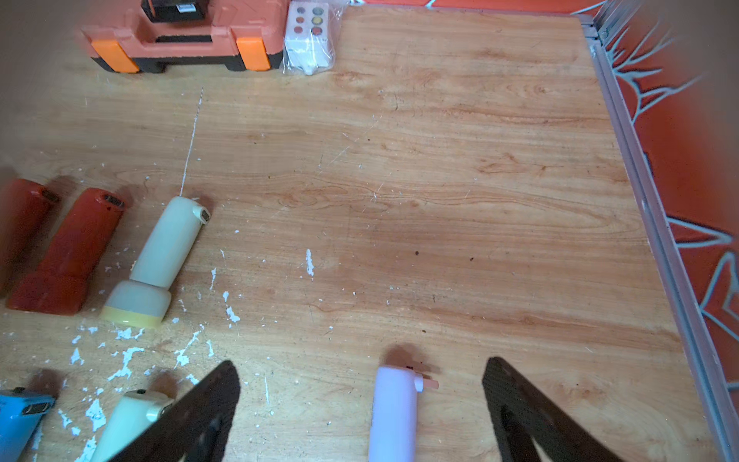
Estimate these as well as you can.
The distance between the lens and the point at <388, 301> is 270 millimetres.
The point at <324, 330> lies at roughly 260 millimetres from the camera.
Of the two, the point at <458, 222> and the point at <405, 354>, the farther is the point at <458, 222>.
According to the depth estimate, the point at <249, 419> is 234 millimetres from the camera.
